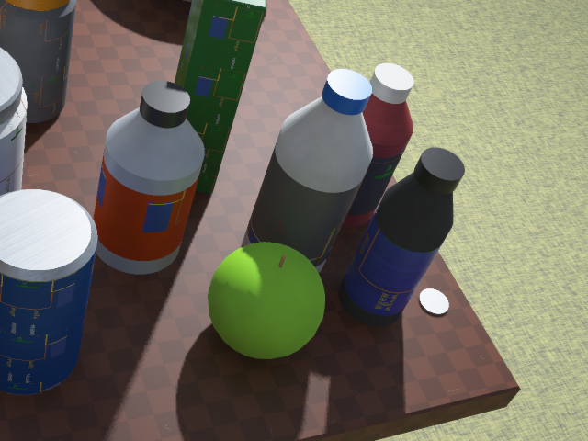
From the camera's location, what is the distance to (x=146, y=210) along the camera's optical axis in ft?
1.948

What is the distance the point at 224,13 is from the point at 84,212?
0.563ft

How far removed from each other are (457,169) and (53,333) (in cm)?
26.9

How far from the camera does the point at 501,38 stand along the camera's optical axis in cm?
250.1

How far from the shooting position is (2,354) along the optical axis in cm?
52.1

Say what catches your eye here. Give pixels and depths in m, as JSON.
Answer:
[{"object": "bottle", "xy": [315, 170], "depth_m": 0.591}]

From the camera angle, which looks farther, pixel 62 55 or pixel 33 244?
pixel 62 55

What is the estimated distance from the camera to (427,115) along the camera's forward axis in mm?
2172

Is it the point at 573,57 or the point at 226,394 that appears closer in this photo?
the point at 226,394

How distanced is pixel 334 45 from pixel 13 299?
186.3 cm

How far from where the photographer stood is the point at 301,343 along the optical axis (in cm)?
59.4

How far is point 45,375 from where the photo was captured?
54.3 centimetres

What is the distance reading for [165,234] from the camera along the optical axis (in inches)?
24.37

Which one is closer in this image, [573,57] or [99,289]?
[99,289]

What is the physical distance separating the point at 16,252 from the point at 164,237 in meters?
0.156

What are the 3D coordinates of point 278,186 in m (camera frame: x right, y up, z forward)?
(-0.010, 0.024, 0.617)

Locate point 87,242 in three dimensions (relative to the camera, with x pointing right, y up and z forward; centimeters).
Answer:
(-11.3, -1.2, 49.3)

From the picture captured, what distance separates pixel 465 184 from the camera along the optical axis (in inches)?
80.14
